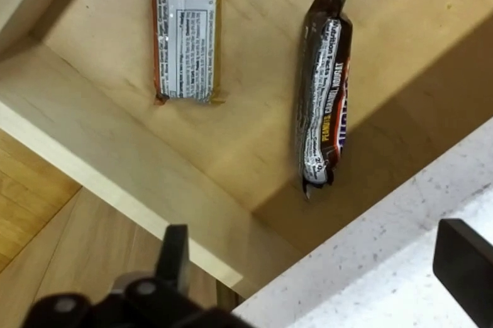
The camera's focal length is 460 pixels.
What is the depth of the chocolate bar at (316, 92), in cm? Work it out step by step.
Physical size ≈ 3.2 cm
Endpoints: (297, 91), (346, 95)
Size in the image = √((346 − 297)² + (95 − 91)²) = 49 px
Distance from the camera = focal length × physical size / size in the image = 460 × 3.2 / 49 = 30.0 cm
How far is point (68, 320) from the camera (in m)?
0.103
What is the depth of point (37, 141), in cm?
23.6
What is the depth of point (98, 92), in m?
0.316
